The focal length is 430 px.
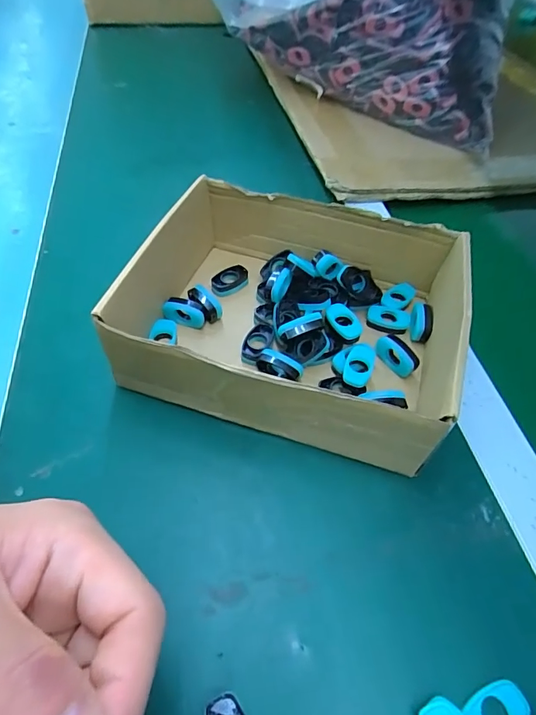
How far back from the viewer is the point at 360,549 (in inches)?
9.35

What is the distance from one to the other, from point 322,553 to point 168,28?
0.912 m

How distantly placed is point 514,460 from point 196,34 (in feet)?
2.922

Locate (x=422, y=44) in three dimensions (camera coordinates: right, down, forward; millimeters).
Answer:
(172, -348, 483)

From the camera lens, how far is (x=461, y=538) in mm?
245

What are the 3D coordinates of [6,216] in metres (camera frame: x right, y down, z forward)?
(-1.002, -0.541, 1.658)

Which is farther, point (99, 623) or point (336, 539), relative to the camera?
point (336, 539)

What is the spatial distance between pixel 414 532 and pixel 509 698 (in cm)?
7.8

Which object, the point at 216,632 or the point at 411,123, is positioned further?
the point at 411,123

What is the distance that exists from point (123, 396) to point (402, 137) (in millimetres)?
454

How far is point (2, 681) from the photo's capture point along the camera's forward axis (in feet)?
0.315

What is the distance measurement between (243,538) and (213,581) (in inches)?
1.01

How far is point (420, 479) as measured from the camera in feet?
0.865

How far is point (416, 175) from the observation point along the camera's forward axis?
0.475 metres

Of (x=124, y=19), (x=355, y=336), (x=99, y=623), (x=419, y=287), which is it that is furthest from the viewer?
(x=124, y=19)

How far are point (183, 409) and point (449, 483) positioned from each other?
0.174 meters

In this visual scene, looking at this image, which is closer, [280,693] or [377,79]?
[280,693]

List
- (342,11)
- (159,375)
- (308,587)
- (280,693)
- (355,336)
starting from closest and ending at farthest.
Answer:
(280,693) < (308,587) < (159,375) < (355,336) < (342,11)

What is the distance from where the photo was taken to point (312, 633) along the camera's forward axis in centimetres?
21.4

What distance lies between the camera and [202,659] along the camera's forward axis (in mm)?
205

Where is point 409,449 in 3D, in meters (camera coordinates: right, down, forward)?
(0.078, 0.051, 0.240)

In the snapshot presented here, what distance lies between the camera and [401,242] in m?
0.334

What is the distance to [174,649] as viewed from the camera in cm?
20.7
